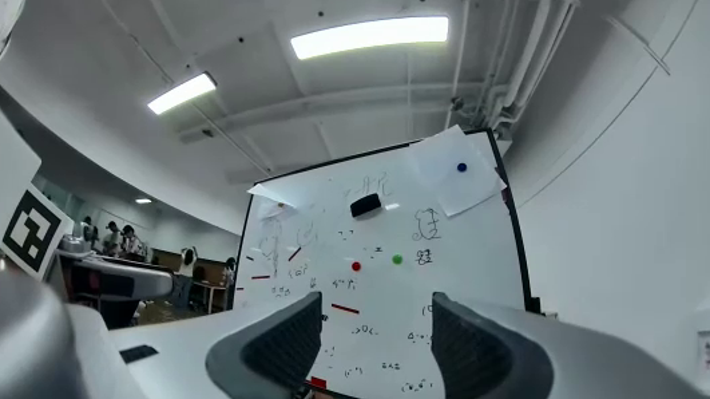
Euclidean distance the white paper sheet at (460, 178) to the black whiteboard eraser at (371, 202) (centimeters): 31
